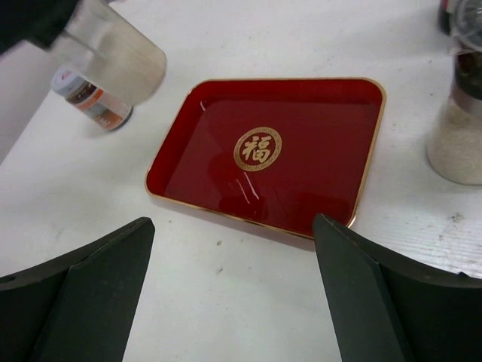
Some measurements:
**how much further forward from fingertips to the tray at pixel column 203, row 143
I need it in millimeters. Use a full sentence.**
Only counting the approach direction, the tray is forward of the fingertip plane by 188mm.

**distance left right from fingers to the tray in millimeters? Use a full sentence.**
With respect to the gripper tips, the lateral displacement of the tray is 40mm to the left.

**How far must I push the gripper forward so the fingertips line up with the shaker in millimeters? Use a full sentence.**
Moving straight along its axis, the tool tip reaches the level of the shaker after 67mm.

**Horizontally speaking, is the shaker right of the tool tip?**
Yes

